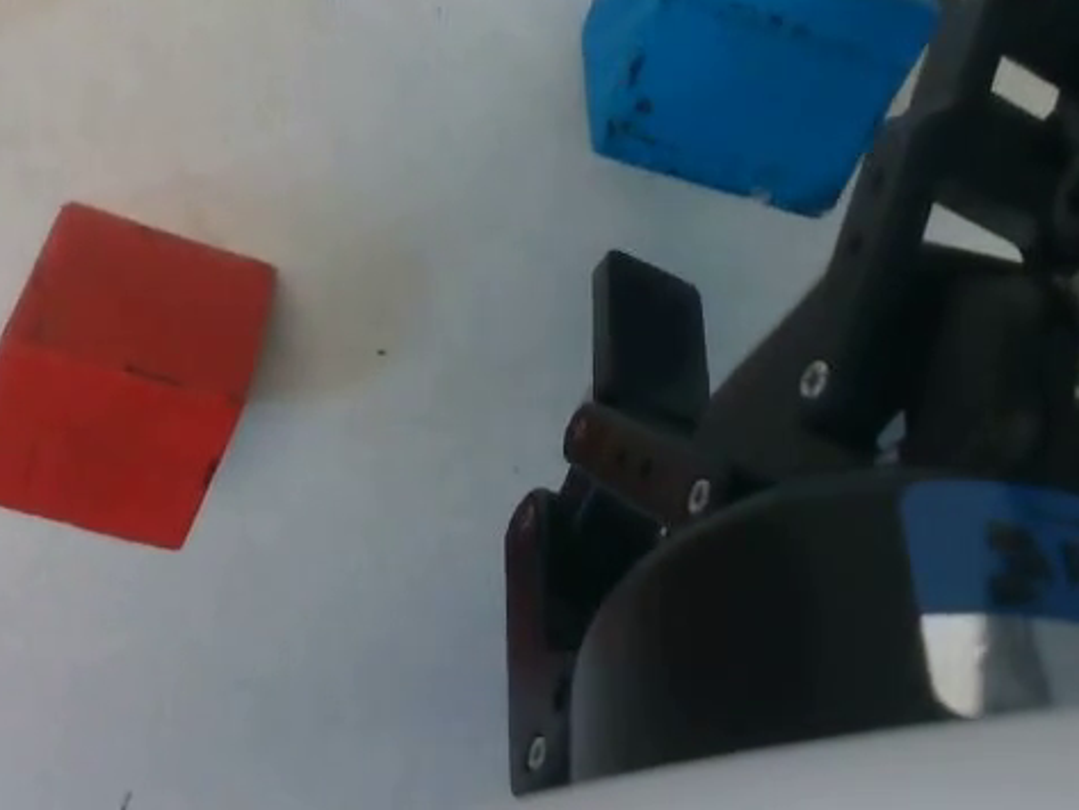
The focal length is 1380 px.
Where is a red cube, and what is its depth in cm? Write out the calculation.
Position in the image: (119, 377)
Edges: (72, 526), (167, 233)
Size in pixels = √((167 - 72)² + (526 - 233)²) = 308 px
Real size ≈ 6.8 cm
Depth = focal length × real size / size in pixels = 1380 × 6.8 / 308 = 30.5 cm
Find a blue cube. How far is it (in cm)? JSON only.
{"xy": [753, 19], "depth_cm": 24.3}
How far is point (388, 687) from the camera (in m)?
0.43
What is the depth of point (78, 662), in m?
0.41
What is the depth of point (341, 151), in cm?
31.1
